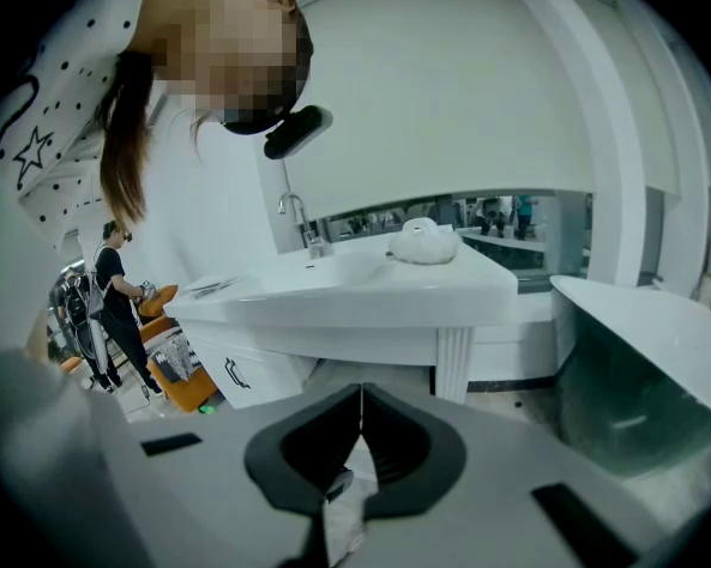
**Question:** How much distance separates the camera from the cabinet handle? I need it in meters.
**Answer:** 0.490 m

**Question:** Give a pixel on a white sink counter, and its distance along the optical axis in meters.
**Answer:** (373, 288), 0.182 m

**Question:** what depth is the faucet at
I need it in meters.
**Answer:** 0.683 m

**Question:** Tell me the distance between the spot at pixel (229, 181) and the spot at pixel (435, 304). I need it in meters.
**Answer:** 1.140 m

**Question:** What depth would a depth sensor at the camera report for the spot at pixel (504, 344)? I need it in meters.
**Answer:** 0.642 m

